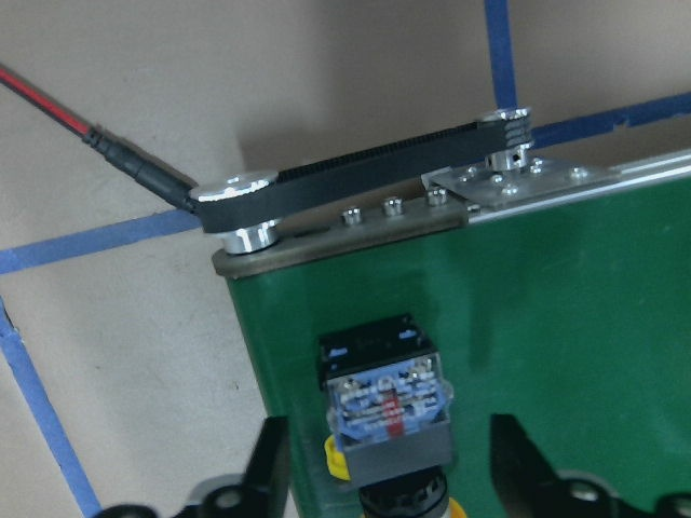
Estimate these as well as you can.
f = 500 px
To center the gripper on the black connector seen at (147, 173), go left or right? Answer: Left
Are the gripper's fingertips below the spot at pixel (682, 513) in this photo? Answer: No
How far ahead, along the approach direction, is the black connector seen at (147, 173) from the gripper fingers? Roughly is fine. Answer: 5 centimetres
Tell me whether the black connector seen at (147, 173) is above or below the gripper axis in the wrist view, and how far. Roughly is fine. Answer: Up 9 centimetres
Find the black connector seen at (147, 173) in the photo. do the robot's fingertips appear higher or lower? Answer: Lower
